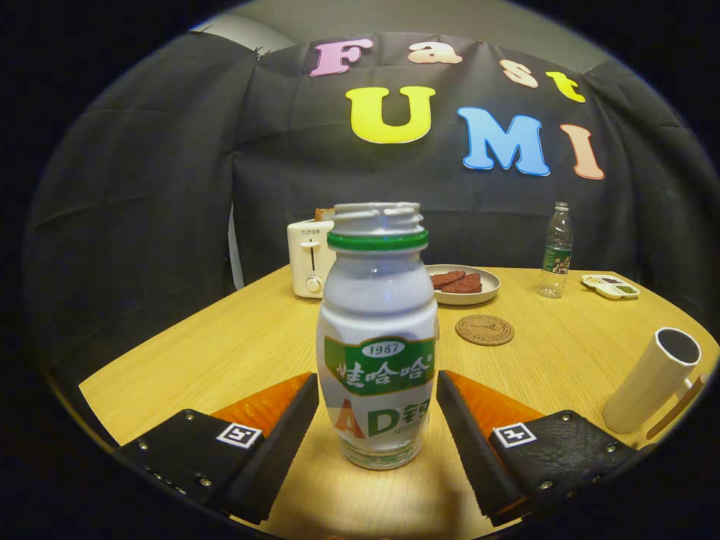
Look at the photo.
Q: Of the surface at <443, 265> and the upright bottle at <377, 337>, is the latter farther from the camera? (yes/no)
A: No
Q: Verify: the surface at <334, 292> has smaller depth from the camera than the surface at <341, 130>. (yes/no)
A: Yes
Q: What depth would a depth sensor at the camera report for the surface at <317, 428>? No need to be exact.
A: 17cm
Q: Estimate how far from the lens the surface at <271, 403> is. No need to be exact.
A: 10cm
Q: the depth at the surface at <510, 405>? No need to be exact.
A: 8cm
